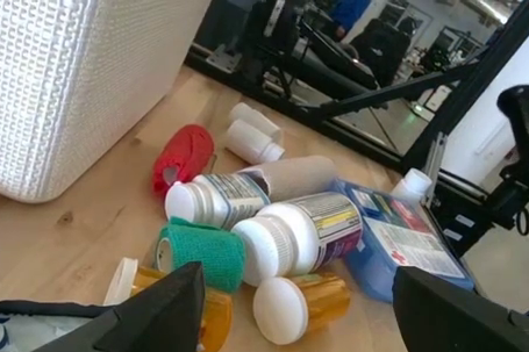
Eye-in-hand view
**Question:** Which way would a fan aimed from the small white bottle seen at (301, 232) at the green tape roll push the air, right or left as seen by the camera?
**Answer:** Left.

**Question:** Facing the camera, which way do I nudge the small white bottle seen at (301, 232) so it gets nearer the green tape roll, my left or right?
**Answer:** Right.

